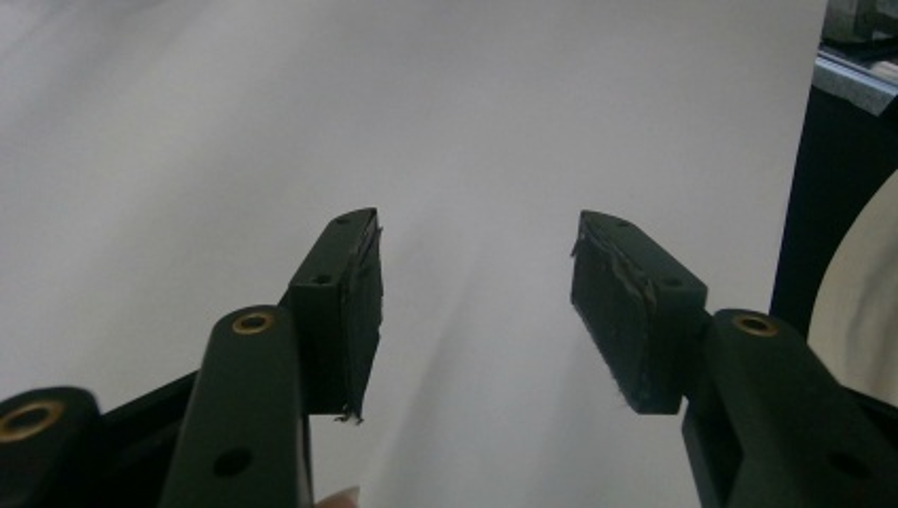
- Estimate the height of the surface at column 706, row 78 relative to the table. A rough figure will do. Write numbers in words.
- zero centimetres
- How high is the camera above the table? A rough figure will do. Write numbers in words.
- seventeen centimetres
